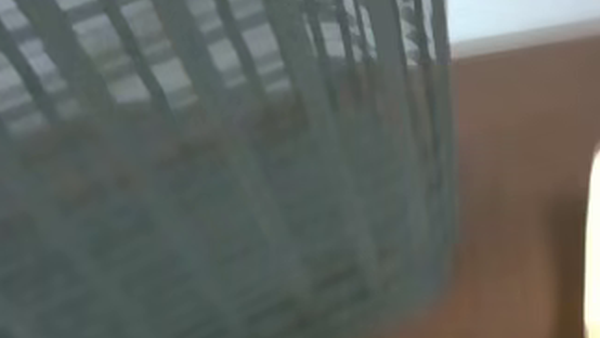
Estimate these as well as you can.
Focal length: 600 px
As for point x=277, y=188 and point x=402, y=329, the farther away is point x=402, y=329.
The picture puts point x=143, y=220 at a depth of 25 centimeters.
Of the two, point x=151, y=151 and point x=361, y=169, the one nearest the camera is point x=151, y=151.
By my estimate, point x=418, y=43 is 25 centimeters from the camera.
